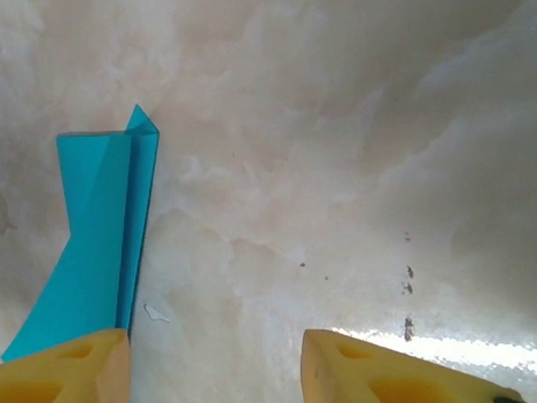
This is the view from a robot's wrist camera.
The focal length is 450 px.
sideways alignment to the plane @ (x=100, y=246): 4.5 cm left
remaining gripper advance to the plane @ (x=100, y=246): 8.3 cm
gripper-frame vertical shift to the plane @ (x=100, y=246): 2.9 cm down
